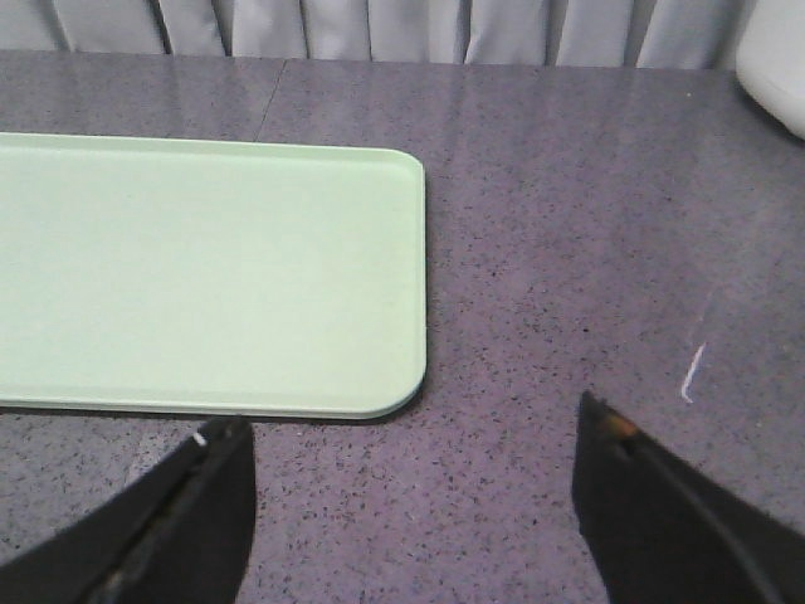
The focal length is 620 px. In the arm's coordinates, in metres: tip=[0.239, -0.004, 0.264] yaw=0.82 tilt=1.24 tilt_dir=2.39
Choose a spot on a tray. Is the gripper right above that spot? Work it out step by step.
Tray: at (183, 276)
Where the gripper would land: below the image
Gap right in the image ≈ -0.138 m
Gap up in the image ≈ 0.231 m
Image right, in the arm's axes = (cos(yaw), sin(yaw)) = (cos(0.82), sin(0.82)) = (0.682, 0.731)
Image up, in the arm's axes = (-sin(yaw), cos(yaw)) = (-0.731, 0.682)
Move = gap right * image right + gap up * image up = -0.138 * (0.682, 0.731) + 0.231 * (-0.731, 0.682) = (-0.263, 0.057) m
Target = tip + move = (0.239, -0.004) + (-0.263, 0.057) = (-0.024, 0.053) m
Length of the move = sqrt((-0.263)^2 + 0.057^2) = 0.269 m
Lined up (within 0.02 m)? 0.269 >= 0.02, so no
